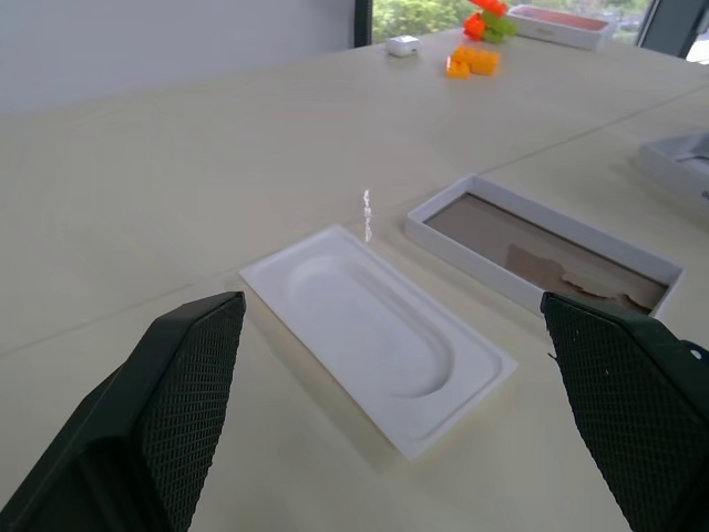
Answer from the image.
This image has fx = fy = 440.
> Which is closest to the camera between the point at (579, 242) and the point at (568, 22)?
The point at (579, 242)
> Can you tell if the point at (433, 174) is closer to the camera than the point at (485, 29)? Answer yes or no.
Yes
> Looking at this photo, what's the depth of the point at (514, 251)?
31.7 cm
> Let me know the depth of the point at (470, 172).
39.7 cm
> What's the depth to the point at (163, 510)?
6.2 cm
